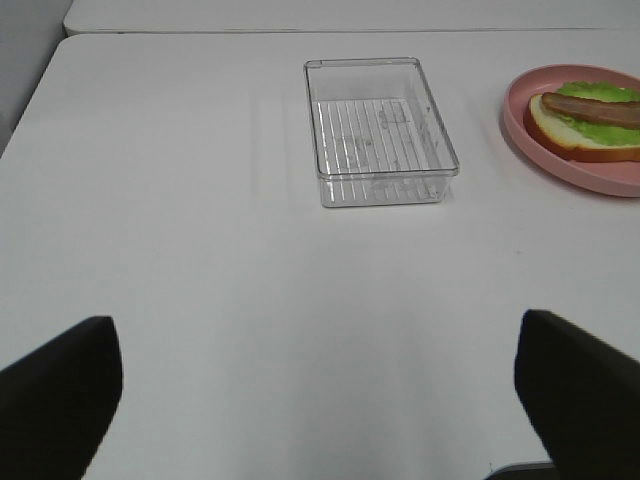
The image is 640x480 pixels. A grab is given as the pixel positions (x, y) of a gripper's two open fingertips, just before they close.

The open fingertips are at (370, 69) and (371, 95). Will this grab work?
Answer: Yes

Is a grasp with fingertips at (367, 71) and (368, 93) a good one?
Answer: Yes

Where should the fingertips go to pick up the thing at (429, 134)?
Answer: [[297, 157], [331, 154]]

